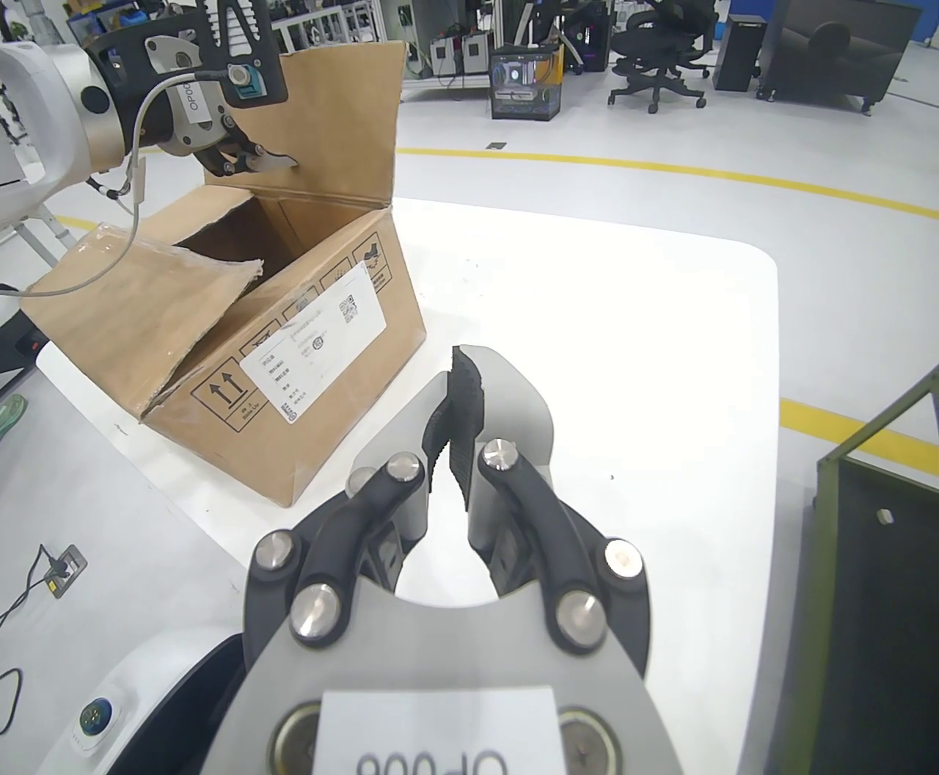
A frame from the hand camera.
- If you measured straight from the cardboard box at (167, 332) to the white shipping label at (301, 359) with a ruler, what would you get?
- 8.5 centimetres
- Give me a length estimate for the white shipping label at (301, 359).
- 12.4 centimetres
